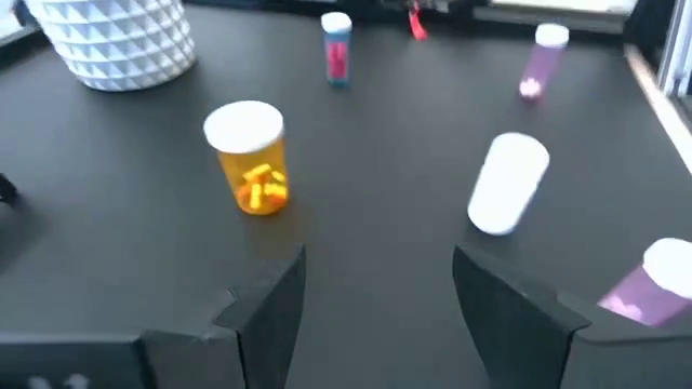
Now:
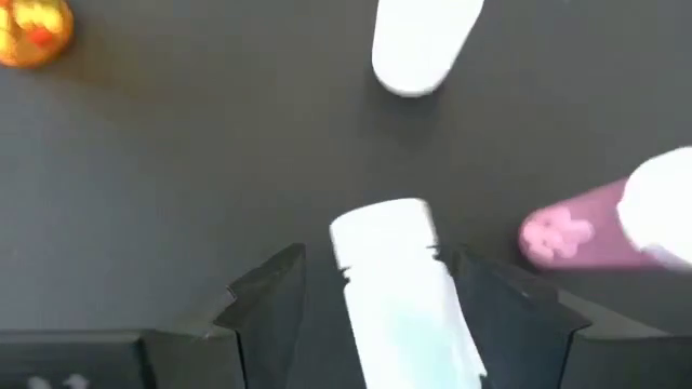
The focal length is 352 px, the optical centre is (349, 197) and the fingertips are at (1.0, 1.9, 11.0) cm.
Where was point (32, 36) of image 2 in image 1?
[271, 199]
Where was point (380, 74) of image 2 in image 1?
[477, 220]
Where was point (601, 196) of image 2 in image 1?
[633, 280]
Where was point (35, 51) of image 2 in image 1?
[270, 207]
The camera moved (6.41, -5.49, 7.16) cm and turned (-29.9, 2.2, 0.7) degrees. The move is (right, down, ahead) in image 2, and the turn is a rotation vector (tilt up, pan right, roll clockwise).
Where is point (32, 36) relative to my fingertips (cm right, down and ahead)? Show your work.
Match in image 1: (271, 199)
Lens distortion: small
Without the rotation = (271, 199) rotated by (29.9, -2.2, -0.7) degrees = (242, -3)
Shift in x = 242 - 32 = 210 px
Pixels from centre = 242 - 349 = -107 px
Depth = (focal length * move right - pixels from centre * move ahead) / shift = (352 * 6.41 - (-107) * 7.16) / 210 = (2256.32 - (-766.12)) / 210 = 3022.44 / 210 = 14.4 cm
Right of the camera: about -13.1 cm
Down from the camera: about -6.7 cm
From the fingertips = (right, down, depth) - fingertips = (-13.1, -6.7, 14.4) - (1.0, 1.9, 11.0) = (-14.1, -8.6, 3.4) cm
Between the fingers? no
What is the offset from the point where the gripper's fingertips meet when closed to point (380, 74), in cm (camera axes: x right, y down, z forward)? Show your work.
Match in image 1: (477, 220)
Lens distortion: small
Without the rotation = (477, 220) rotated by (29.9, -2.2, -0.7) degrees = (474, 23)
Shift in x = 474 - 380 = 94 px
Pixels from centre = 474 - 349 = 125 px
Depth = (focal length * move right - pixels from centre * move ahead) / shift = (352 * 6.41 - 125 * 7.16) / 94 = (2256.32 - 895) / 94 = 1361.32 / 94 = 14.5 cm
Right of the camera = (x - centre x) * depth / focal length = (380 - 349) * 14.5 / 352 = 1.3 cm
Down from the camera = (y - centre y) * depth / focal length = (74 - 197) * 14.5 / 352 = -5.1 cm
From the fingertips = (right, down, depth) - fingertips = (1.3, -5.1, 14.5) - (1.0, 1.9, 11.0) = (0.3, -7.0, 3.5) cm
Between the fingers? no
